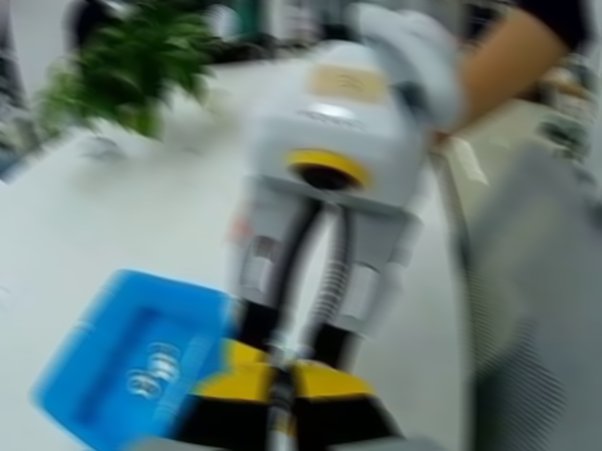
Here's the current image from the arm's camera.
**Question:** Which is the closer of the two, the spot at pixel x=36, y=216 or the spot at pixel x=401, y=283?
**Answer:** the spot at pixel x=401, y=283

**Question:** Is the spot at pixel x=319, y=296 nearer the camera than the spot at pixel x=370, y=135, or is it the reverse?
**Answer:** the spot at pixel x=370, y=135

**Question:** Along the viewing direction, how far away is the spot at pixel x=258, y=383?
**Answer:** 9.6 cm

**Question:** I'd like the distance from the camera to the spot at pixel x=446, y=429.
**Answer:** 19.5 cm

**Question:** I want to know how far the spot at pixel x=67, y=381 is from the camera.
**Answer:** 19.3 cm

